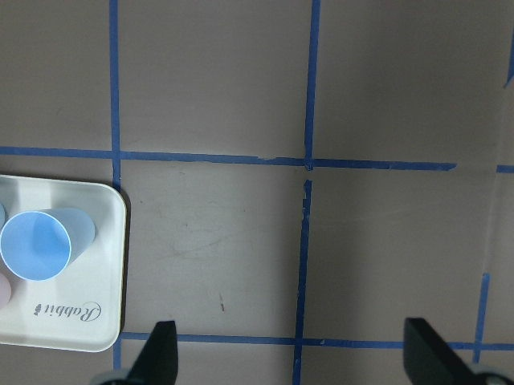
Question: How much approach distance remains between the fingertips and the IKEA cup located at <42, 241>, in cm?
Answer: About 28.5 cm

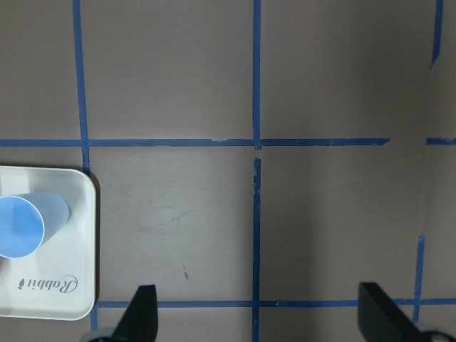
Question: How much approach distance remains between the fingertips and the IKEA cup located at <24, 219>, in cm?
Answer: About 28.4 cm

